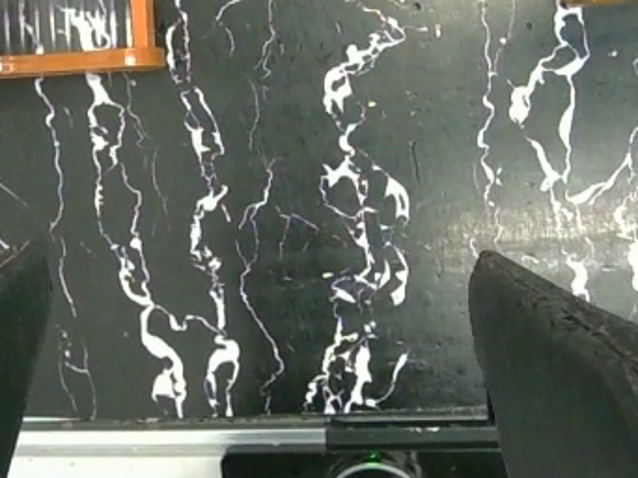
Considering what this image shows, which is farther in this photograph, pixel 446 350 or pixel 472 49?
pixel 446 350

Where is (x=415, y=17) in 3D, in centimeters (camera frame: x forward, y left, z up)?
(41.8, -5.6, 12.8)

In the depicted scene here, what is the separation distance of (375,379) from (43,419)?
230mm

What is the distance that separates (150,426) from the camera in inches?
19.55

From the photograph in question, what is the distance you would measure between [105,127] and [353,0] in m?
0.17

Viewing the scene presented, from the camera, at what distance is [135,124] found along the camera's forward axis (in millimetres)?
449

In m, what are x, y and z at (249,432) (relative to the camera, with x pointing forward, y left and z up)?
(0.490, 0.046, -0.125)

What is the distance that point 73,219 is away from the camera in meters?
0.47

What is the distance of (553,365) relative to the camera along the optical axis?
0.353 feet

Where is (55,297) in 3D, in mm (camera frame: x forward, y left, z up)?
(482, 176, -39)

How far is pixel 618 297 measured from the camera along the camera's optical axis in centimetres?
44.5

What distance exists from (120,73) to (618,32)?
29.3 cm

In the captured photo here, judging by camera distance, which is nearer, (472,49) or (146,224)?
(472,49)

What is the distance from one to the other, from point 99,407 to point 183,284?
0.354 ft

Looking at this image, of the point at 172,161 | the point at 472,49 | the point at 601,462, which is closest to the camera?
the point at 601,462

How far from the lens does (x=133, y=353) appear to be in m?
0.48

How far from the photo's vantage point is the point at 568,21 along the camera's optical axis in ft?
1.35

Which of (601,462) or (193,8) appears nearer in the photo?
(601,462)

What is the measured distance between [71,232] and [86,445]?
0.490 feet

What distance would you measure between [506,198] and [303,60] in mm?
145

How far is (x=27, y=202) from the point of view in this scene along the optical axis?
0.47m

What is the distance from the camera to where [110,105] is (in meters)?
0.45

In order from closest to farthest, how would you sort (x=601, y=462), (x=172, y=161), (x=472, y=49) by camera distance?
(x=601, y=462) < (x=472, y=49) < (x=172, y=161)
